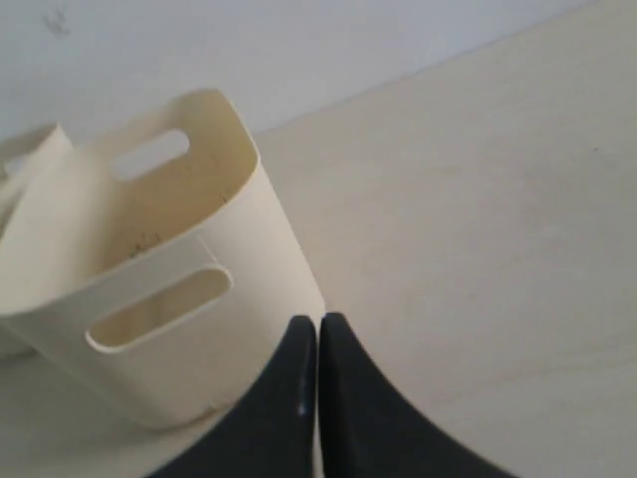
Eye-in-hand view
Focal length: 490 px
### What depth would a depth sensor at the camera report for pixel (430, 172)?
45.8 cm.

### Estimate depth: pixel (215, 129).
45.1 cm.

### how far away is pixel (418, 204) from the camera in this shot
42.7 cm.

### How far apart, point to point, are pixel (418, 204) and pixel (430, 172)?
4.7 cm.

### Need depth of pixel (428, 33) from the camera.
63.5 cm.

